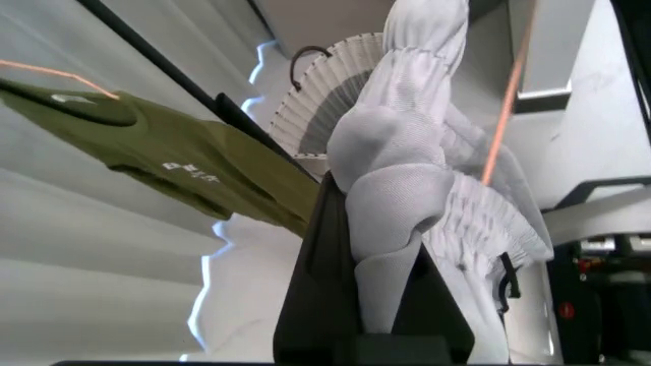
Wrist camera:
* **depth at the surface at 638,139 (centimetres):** 95.9
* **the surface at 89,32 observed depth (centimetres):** 100.3
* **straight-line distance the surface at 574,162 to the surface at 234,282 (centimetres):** 128.8
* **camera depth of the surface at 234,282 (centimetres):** 137.0
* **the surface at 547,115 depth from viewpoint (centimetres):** 110.0
